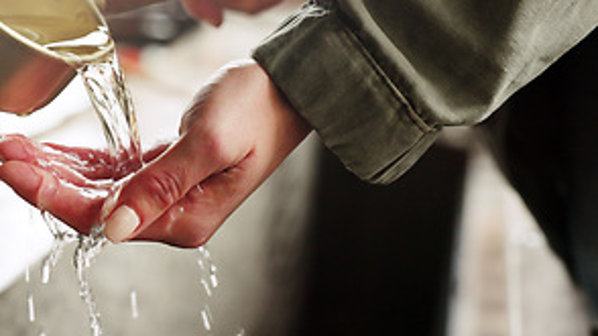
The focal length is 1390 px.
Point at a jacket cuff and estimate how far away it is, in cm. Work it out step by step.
Location: (344, 96)
Endpoints: (281, 27), (409, 165)
Apparent span = sqrt((409 - 281)^2 + (165 - 27)^2) = 188 px
Physical span ≈ 9.8 cm
Depth = focal length * physical span / apparent span = 1390 * 9.8 / 188 = 72.5 cm
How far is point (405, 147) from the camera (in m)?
0.729
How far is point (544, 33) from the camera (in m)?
0.712
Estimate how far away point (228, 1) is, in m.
1.091
